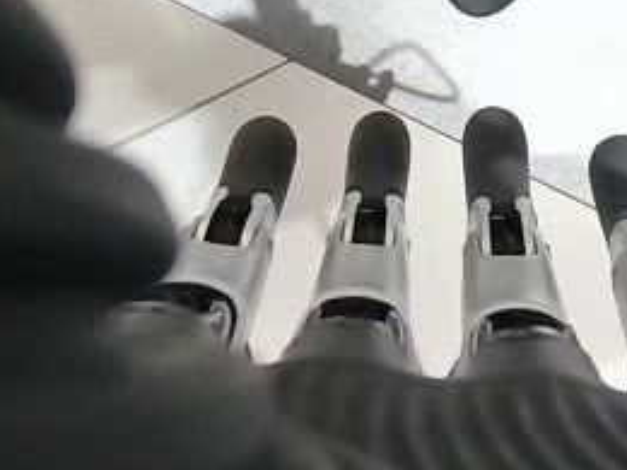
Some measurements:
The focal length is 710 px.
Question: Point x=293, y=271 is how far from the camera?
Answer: Close to 0.289 m.

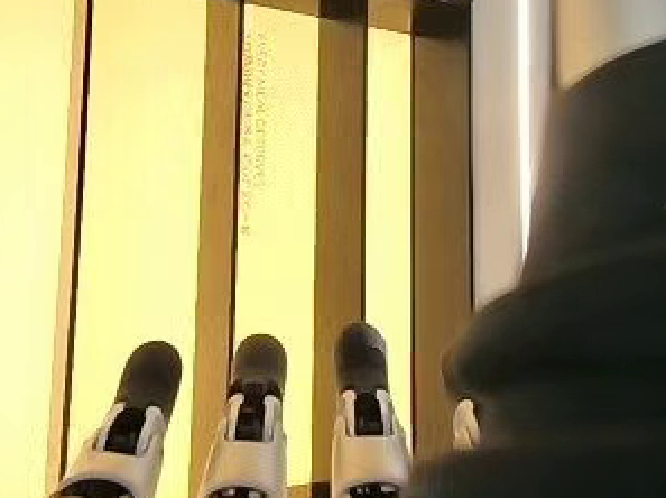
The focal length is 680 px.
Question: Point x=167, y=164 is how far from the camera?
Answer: Close to 0.708 m.

